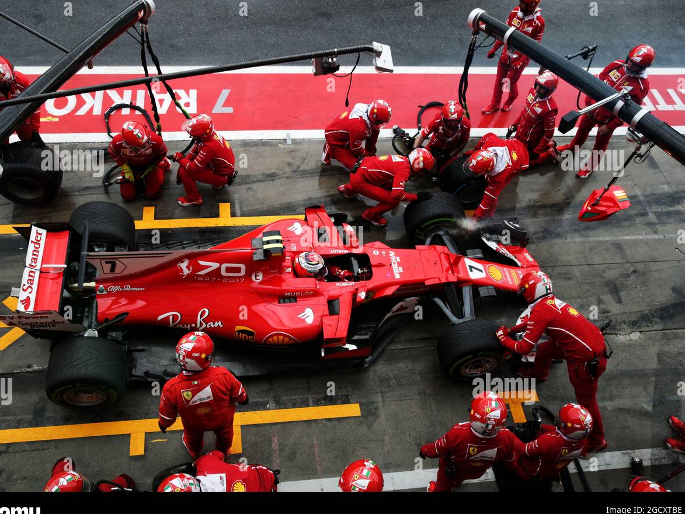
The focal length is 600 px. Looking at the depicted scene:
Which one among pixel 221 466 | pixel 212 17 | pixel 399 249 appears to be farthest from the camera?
pixel 212 17

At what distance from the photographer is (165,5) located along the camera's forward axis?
36.9 feet

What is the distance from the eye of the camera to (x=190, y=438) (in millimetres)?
5823

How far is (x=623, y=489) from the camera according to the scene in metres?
6.32

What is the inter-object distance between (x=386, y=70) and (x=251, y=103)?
13.0 ft

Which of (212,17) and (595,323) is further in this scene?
(212,17)

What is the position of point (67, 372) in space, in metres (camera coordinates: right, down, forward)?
(-2.67, 1.12, 5.75)

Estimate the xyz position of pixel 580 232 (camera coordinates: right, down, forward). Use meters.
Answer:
(3.51, -0.36, 8.88)

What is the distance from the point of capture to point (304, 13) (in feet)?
37.8

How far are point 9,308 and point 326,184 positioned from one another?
14.9 ft

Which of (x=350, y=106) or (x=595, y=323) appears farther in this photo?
(x=350, y=106)

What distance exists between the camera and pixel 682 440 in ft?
22.5

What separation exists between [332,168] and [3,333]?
16.4 feet

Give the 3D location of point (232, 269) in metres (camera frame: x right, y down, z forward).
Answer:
(-1.21, 0.14, 6.58)

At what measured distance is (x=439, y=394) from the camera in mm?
6986

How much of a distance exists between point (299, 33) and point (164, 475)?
8316mm

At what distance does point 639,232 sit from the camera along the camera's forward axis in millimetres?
9001

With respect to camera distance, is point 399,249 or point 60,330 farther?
point 399,249

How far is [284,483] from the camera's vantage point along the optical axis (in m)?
6.15

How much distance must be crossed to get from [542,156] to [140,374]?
22.5 feet

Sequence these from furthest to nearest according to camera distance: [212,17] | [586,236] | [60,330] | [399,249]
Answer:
1. [212,17]
2. [586,236]
3. [399,249]
4. [60,330]

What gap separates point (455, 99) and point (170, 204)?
5.23 metres

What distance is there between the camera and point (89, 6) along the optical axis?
36.0 feet
